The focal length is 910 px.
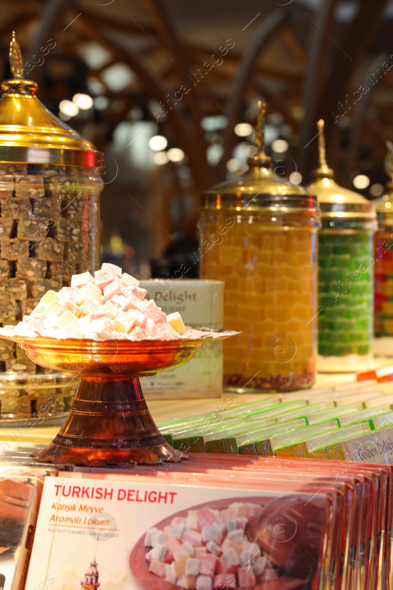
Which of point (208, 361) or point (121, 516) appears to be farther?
point (208, 361)

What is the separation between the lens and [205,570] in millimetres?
1217

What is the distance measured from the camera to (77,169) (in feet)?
6.03

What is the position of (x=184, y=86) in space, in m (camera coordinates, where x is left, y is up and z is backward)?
(0.14, 2.40, -10.36)

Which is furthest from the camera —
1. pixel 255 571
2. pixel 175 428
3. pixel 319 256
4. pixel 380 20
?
pixel 380 20

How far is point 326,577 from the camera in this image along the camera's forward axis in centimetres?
121

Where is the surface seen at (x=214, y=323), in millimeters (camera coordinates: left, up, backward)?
(-44, -68, -2196)

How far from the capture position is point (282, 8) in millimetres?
12249

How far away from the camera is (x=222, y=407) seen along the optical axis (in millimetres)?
2059

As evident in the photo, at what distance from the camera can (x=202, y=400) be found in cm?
221

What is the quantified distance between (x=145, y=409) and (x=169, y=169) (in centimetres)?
2026

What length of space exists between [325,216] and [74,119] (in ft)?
38.8

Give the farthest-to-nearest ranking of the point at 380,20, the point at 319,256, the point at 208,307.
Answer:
the point at 380,20 → the point at 319,256 → the point at 208,307

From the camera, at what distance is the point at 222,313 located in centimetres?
224

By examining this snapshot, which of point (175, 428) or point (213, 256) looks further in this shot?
point (213, 256)

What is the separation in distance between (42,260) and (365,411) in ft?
2.45

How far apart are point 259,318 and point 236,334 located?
694 mm

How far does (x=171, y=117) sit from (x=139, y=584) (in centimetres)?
957

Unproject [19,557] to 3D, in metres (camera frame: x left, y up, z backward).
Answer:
(0.25, -0.37, -1.31)

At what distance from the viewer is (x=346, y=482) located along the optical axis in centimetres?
132

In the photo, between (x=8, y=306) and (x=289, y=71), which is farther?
(x=289, y=71)

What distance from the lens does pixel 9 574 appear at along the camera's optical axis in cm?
130

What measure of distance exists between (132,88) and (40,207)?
1409cm
